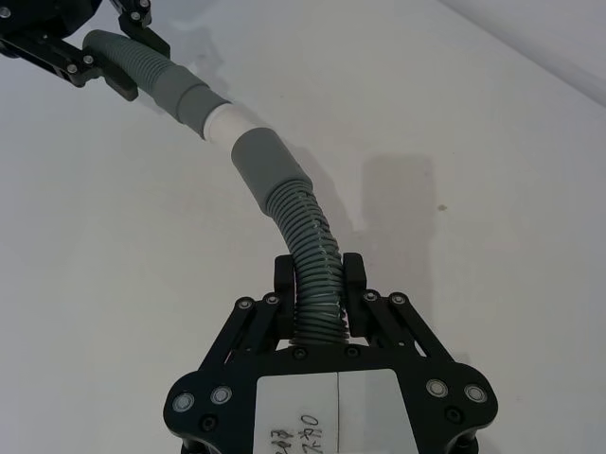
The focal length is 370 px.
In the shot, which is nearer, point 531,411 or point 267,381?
point 267,381

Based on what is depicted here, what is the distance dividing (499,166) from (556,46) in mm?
121

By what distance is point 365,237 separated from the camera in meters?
0.242

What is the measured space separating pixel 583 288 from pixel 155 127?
0.321 metres

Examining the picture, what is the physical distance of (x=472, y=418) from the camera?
9.4 centimetres

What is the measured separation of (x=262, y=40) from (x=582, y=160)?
0.268m

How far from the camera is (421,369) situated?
107mm

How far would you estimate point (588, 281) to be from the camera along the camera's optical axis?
0.695 feet

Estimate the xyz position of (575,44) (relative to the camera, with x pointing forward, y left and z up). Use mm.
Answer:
(274, -201, 135)

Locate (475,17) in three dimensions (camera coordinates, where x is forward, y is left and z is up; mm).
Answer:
(313, -145, 179)

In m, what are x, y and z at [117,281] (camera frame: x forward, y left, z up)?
(0.255, 0.129, -0.038)

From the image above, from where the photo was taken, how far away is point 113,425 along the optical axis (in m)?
0.218

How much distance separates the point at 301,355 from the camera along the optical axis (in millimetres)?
115

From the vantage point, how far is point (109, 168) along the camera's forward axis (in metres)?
0.297

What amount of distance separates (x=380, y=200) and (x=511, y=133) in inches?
4.15

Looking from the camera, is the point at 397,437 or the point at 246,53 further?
the point at 246,53

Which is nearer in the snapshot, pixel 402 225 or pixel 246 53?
pixel 402 225

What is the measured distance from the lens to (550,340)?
20.3cm

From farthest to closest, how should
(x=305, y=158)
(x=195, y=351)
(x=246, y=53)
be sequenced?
(x=246, y=53) > (x=305, y=158) > (x=195, y=351)

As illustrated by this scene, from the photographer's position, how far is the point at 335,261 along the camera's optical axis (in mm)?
163

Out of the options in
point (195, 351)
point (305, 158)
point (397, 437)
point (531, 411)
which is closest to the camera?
point (397, 437)

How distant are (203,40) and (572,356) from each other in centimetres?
37.0

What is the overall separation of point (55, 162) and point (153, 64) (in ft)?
0.549
